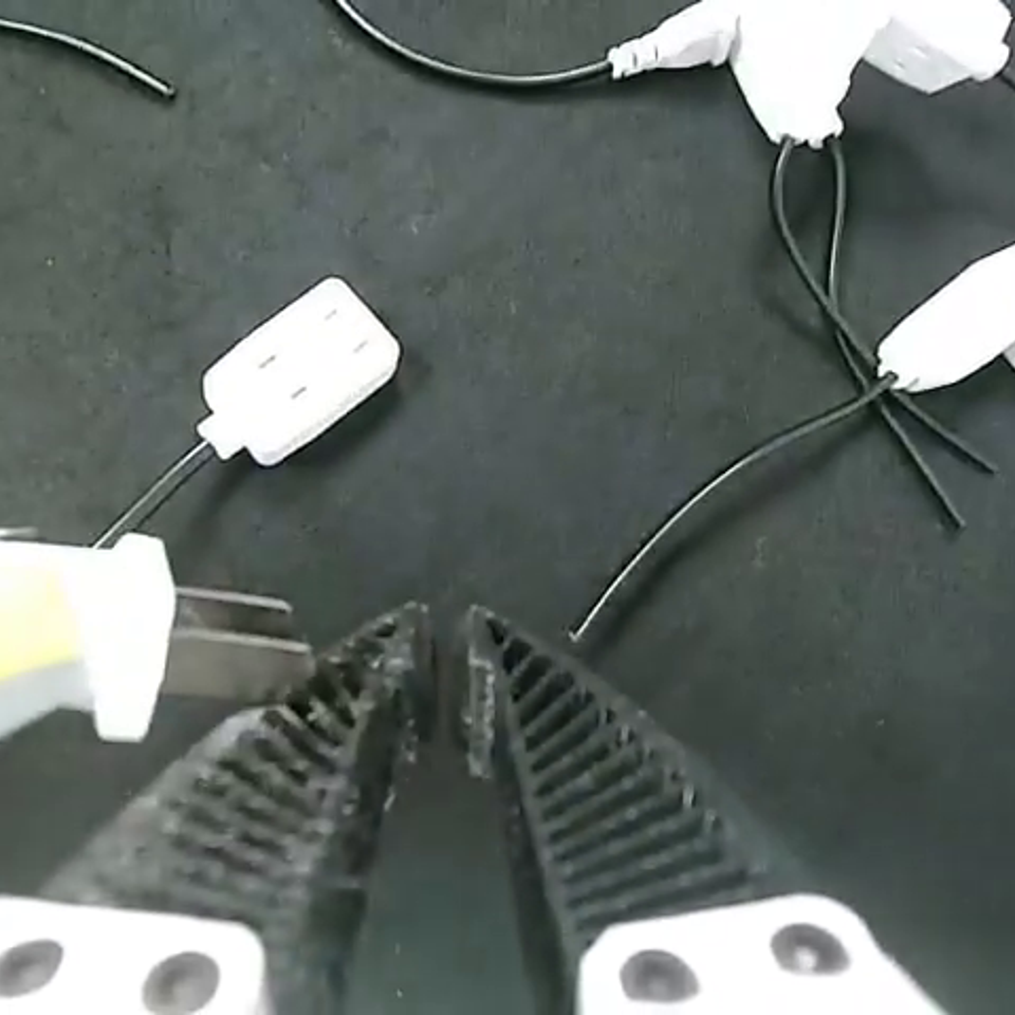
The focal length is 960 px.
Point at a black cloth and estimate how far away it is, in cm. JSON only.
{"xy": [916, 696], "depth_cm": 28.4}
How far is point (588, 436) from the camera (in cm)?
28.9
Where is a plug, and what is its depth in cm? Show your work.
Location: (324, 354)
Endpoints: (209, 443), (374, 315)
Size in pixels = √((374 − 209)² + (443 − 315)²) = 209 px
Real size ≈ 5.7 cm
Depth = focal length × real size ÷ size in pixels = 960 × 5.7 ÷ 209 = 26.2 cm
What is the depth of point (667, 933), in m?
0.077
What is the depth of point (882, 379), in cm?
29.2
